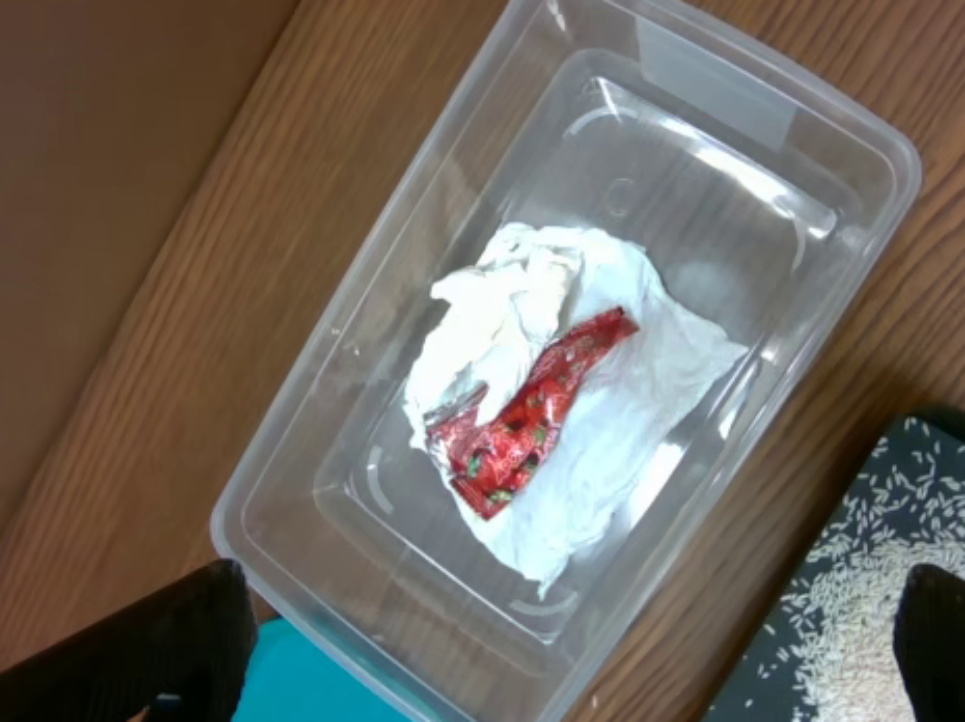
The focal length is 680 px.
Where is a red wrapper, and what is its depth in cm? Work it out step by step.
Location: (497, 451)
Edges: (453, 476), (620, 309)
Size in the image = sqrt((620 - 453)^2 + (476 - 309)^2) = 236 px
Real size ≈ 13.0 cm
Depth = focal length * real size / size in the image = 680 * 13.0 / 236 = 37.5 cm
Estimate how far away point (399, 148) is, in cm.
41.0
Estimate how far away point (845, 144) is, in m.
0.282
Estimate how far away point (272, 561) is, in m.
0.327
